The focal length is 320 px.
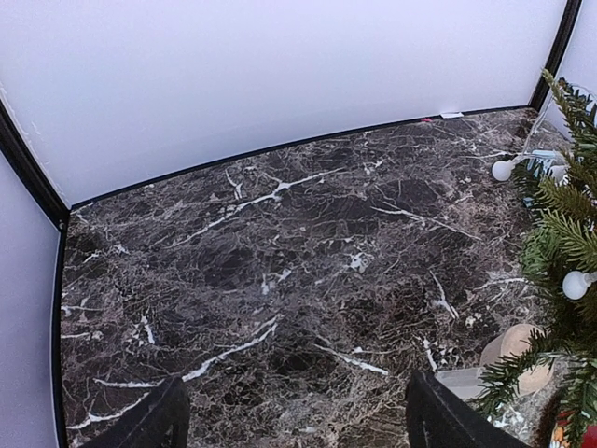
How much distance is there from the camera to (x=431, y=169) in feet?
1.624

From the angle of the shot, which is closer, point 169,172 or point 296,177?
point 296,177

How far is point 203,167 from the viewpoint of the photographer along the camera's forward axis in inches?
20.89

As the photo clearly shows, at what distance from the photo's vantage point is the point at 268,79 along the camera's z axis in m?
0.462

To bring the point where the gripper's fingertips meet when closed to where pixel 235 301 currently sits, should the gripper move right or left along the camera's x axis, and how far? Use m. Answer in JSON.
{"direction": "left", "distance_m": 0.066}

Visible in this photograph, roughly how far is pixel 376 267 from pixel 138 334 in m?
0.298

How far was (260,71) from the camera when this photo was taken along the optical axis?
1.466ft

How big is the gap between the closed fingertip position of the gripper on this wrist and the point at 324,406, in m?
0.230

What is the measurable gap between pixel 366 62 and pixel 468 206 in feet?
0.961

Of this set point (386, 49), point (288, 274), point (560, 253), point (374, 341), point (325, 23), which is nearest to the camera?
point (560, 253)

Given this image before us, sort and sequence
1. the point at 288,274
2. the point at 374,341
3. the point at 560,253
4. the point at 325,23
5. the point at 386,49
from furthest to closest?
the point at 386,49, the point at 325,23, the point at 288,274, the point at 374,341, the point at 560,253

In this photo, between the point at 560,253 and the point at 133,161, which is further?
the point at 133,161

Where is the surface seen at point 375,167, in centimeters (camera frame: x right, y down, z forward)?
(13.6, -9.2, 49.6)

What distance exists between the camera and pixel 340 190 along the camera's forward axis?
1.524 ft

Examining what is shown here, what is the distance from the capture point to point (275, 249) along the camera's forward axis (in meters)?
0.402

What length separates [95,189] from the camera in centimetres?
49.1

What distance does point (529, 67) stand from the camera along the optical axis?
601 mm

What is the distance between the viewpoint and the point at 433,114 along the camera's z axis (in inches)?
24.95

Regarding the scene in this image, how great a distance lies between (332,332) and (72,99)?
1.533 ft

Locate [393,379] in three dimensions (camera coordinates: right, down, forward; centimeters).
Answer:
(10.7, 16.1, 29.6)

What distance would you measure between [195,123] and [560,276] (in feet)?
1.624

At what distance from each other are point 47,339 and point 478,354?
22.42 inches

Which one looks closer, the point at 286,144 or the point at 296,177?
the point at 296,177

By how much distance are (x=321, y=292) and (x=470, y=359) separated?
194 mm

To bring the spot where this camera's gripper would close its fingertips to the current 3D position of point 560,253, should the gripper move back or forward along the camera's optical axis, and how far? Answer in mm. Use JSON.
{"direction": "forward", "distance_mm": 42}

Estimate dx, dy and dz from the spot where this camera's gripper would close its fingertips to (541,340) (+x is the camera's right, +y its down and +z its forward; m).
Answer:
(0.164, 0.022, 0.065)

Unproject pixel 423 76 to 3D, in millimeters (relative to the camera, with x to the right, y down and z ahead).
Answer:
(261, -292, 545)
